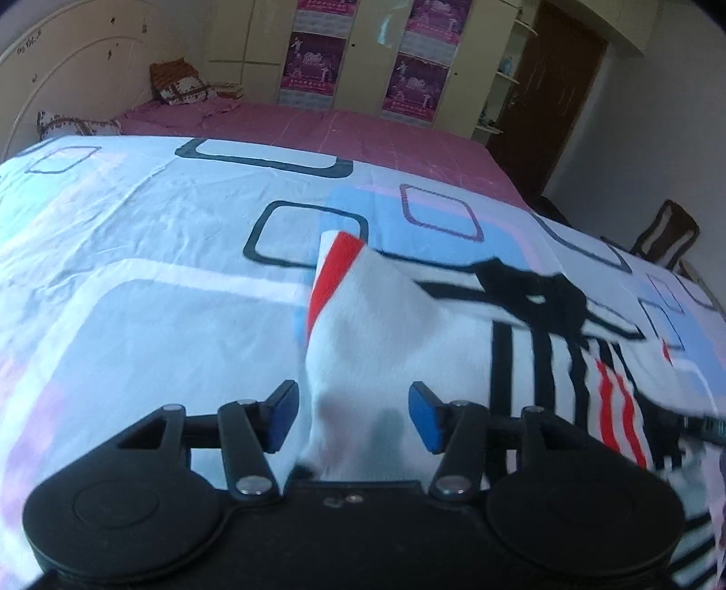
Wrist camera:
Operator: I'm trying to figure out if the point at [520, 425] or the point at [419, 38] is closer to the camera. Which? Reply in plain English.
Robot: Going with the point at [520, 425].
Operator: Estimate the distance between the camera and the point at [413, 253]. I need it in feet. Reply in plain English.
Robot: The depth is 1 ft.
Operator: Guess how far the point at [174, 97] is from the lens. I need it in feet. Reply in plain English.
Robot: 4 ft.
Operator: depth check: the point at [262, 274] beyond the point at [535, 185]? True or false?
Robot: False
